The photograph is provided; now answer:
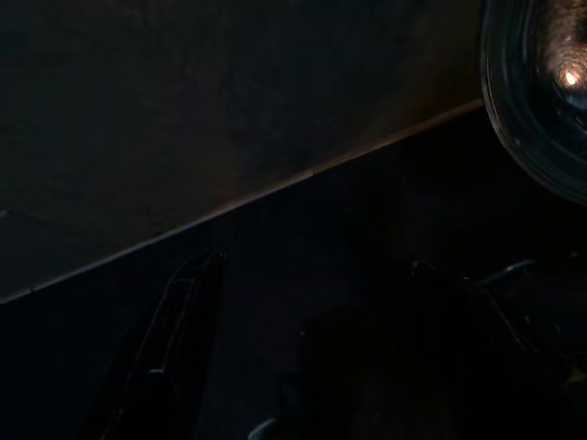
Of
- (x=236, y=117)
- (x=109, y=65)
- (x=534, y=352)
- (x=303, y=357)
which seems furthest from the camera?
(x=303, y=357)

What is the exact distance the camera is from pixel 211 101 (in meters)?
0.366

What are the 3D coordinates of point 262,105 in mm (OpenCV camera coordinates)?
(-38, -126, 419)

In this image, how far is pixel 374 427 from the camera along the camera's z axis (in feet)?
2.034

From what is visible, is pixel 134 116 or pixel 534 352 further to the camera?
pixel 134 116

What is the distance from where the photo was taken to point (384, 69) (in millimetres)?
463

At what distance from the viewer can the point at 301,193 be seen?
743mm

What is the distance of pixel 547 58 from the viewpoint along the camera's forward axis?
0.229 meters

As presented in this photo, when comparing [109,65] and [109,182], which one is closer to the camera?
[109,65]

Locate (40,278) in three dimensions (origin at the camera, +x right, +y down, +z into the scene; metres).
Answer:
(-0.439, 0.103, 0.638)

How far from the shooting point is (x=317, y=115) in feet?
1.639

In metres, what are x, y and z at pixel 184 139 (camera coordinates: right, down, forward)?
(-0.122, -0.086, 0.409)

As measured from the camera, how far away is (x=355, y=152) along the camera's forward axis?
2.326ft

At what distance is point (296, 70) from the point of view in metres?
0.385

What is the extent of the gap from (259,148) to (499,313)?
465 mm

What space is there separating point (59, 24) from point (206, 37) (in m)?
0.099

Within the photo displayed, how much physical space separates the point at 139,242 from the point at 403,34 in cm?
53.4

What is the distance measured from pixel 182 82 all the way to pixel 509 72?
0.250 metres

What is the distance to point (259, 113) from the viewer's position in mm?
430

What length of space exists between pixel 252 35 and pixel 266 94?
0.094 metres

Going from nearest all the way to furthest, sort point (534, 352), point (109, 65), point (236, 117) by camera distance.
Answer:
point (534, 352)
point (109, 65)
point (236, 117)

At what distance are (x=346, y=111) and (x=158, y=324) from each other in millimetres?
495

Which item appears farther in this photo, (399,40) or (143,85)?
(399,40)
